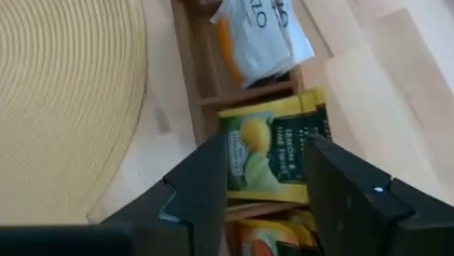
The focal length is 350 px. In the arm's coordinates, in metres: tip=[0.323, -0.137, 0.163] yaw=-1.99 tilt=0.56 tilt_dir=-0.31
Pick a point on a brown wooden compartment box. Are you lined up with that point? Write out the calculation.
Brown wooden compartment box: at (205, 62)
Going straight down, the gripper lands at: (267, 157)
Gap right in the picture ≈ -0.049 m
Gap up in the picture ≈ 0.077 m
Picture right, in the arm's axes = (cos(yaw), sin(yaw)) = (cos(-1.99), sin(-1.99)) = (-0.407, -0.913)
Picture up, in the arm's axes = (-sin(yaw), cos(yaw)) = (0.913, -0.407)
Move = gap right × picture right + gap up × picture up = -0.049 × (-0.407, -0.913) + 0.077 × (0.913, -0.407) = (0.090, 0.013) m
Target = tip + move = (0.323, -0.137) + (0.090, 0.013) = (0.413, -0.124) m
Distance to move = √(0.090² + 0.013²) = 0.091 m
Lined up (within 0.02 m)? 0.091 ≥ 0.02, so no
